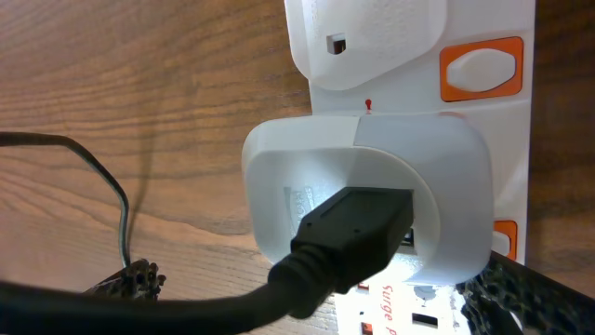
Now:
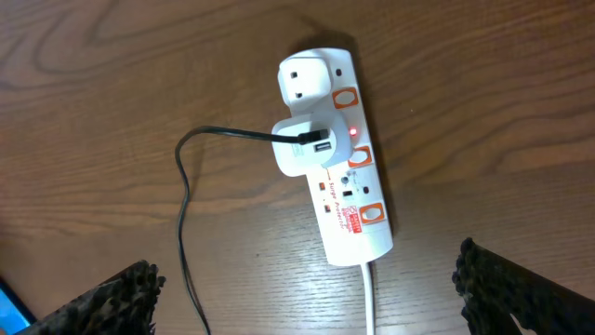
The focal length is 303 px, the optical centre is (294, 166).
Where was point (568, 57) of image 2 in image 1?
out of view
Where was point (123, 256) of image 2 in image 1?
[67, 255]
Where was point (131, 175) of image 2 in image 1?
[64, 150]
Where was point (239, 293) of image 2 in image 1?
out of view
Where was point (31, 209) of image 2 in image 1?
out of view
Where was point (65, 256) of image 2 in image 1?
[13, 233]
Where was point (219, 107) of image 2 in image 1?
[179, 55]
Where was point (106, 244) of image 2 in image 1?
[49, 234]
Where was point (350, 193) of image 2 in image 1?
[433, 322]
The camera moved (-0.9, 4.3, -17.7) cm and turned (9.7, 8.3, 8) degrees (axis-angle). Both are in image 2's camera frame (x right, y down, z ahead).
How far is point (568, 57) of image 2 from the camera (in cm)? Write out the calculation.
Match in image 1: out of view, so can't triangulate
Estimated depth ≈ 24.0 cm
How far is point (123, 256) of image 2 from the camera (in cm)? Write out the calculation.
Match in image 1: (67, 255)
Lens distortion: small
With the camera's turn undone = (67, 255) rotated by (-9.7, -8.3, -8) degrees = (-12, 374)
Shift in x = -12 - 123 = -135 px
Pixels from centre = -12 - 294 = -306 px
Depth = (focal length × move right - pixels from centre × move ahead) / shift = (303 × (-0.9) - (-306) × (-17.7)) / (-135) = (-272.7 - 5416.2) / (-135) = -5688.9 / (-135) = 42.1 cm
